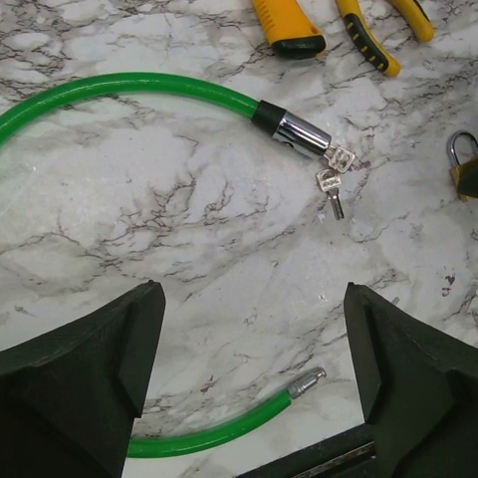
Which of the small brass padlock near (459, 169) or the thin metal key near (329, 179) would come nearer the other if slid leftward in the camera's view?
The small brass padlock.
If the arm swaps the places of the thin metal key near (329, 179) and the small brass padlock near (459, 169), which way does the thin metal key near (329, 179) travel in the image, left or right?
Right.
